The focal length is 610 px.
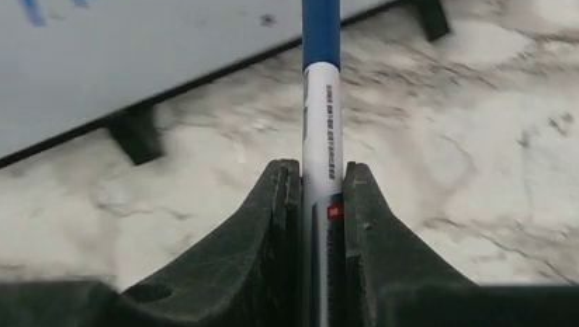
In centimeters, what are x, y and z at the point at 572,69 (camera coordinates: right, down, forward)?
(14.1, -4.7, 28.9)

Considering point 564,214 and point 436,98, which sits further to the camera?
point 436,98

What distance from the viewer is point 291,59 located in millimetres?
321

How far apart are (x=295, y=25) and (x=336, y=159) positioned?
156 mm

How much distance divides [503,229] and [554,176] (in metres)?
0.035

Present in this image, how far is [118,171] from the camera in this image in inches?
13.01

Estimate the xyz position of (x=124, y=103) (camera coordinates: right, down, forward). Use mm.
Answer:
(-80, -30, 306)

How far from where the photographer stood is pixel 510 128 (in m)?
0.291

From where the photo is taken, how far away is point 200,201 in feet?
1.044

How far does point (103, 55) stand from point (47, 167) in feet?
0.279

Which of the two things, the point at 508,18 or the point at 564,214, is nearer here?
the point at 564,214

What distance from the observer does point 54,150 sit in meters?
0.341

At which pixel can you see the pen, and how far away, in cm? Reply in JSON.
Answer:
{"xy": [318, 61], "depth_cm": 17.1}

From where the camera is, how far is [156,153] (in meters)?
0.312

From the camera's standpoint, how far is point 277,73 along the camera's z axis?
0.322 meters

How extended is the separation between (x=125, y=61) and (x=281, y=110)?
0.263 feet

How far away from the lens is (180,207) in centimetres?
32.0
